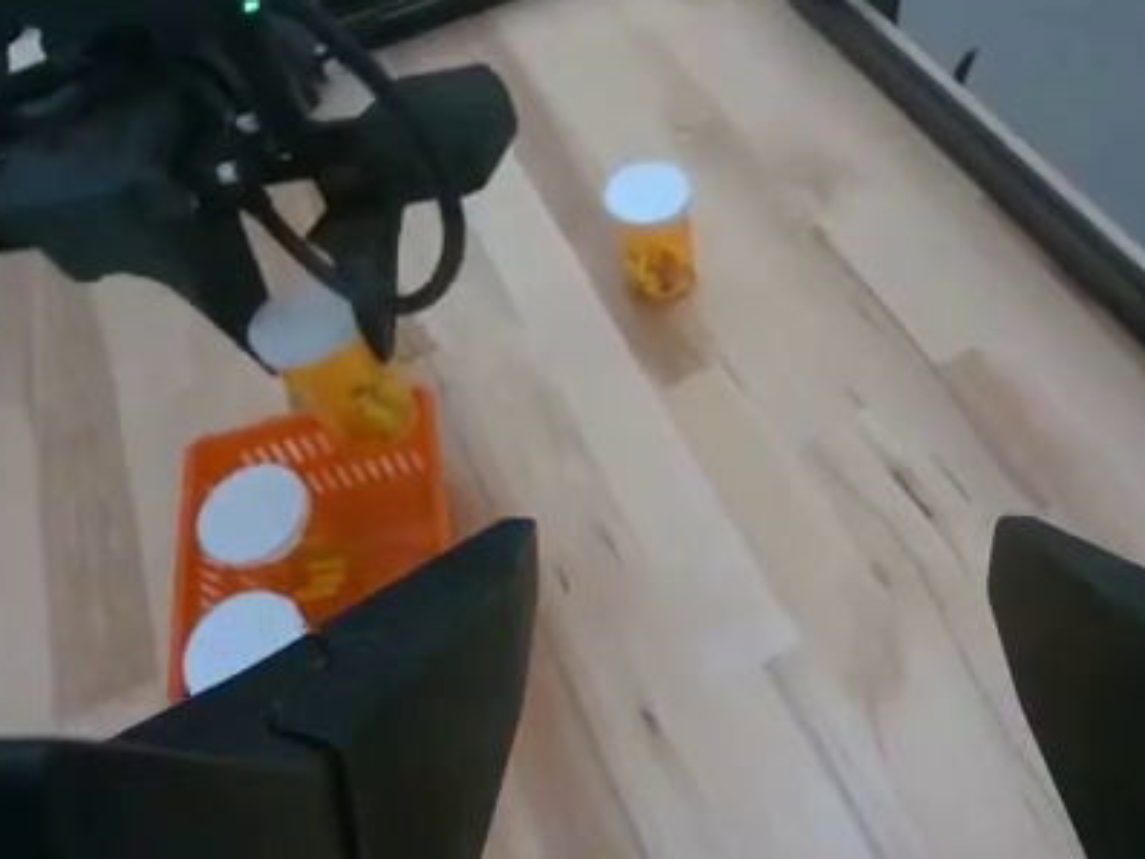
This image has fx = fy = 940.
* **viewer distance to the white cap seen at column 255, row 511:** 38 cm
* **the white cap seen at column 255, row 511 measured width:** 5 cm
